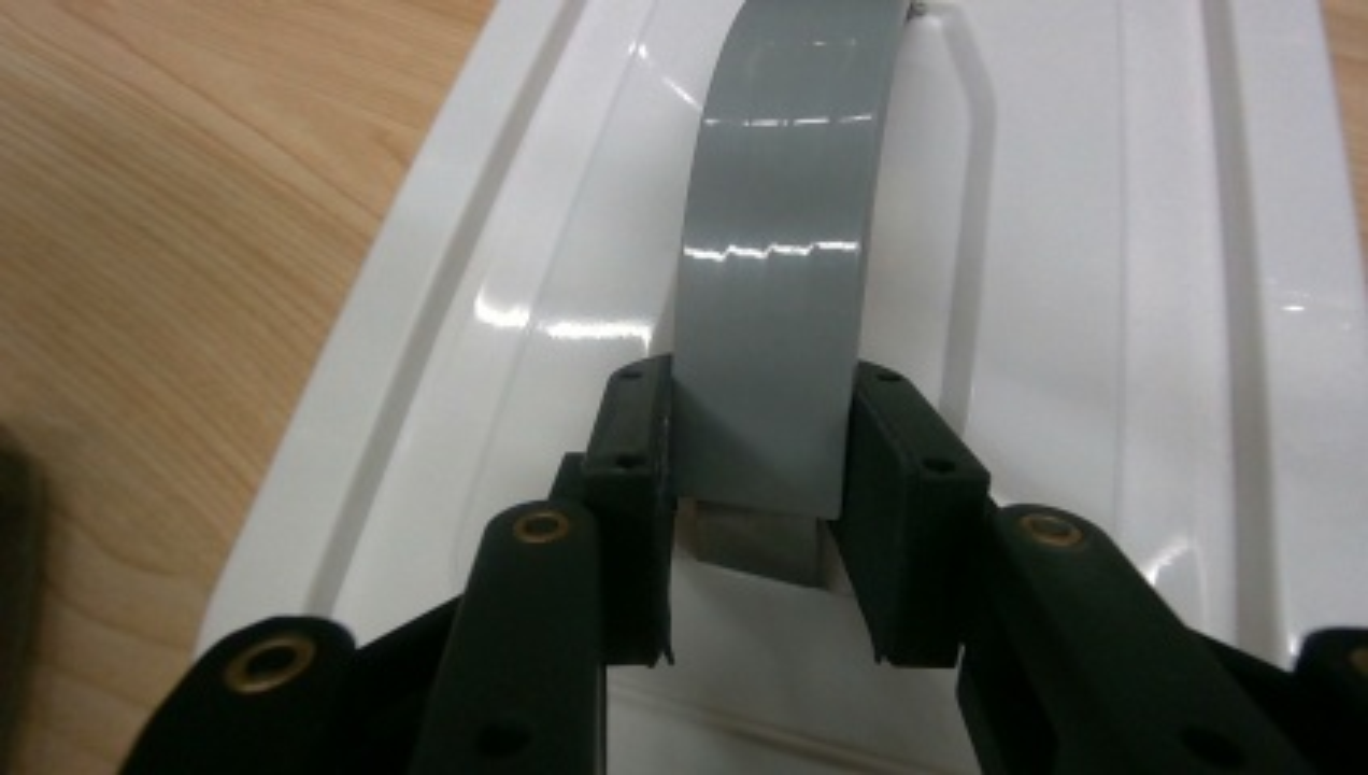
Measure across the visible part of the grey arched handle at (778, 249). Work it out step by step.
True size ≈ 2.2 cm
Edge pixels: (681, 237), (867, 261)
Size in pixels = sqrt((867 - 681)^2 + (261 - 237)^2) = 188 px
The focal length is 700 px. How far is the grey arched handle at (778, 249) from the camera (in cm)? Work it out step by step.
Depth = focal length * true size / size in pixels = 700 * 2.2 / 188 = 8.2 cm
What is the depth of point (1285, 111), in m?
0.131
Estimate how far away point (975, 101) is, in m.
0.145
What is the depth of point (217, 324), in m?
0.143
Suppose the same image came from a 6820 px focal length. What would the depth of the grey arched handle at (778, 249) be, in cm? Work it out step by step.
Depth = focal length * true size / size in pixels = 6820 * 2.2 / 188 = 79.8 cm
